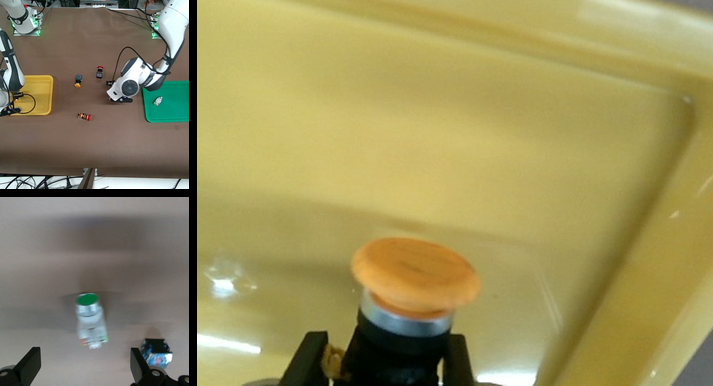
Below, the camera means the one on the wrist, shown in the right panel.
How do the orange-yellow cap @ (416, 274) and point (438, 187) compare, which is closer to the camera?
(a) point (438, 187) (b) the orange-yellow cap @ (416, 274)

(b)

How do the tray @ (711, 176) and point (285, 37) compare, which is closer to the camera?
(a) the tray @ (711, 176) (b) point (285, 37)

(b)

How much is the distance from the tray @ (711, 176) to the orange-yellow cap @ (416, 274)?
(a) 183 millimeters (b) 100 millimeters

(b)

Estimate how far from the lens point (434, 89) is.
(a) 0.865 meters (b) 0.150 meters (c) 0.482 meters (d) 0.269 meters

(b)

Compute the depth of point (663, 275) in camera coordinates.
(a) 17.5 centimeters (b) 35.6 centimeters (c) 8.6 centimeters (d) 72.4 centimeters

(a)

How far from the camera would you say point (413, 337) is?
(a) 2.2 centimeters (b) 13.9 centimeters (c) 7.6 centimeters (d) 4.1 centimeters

(b)

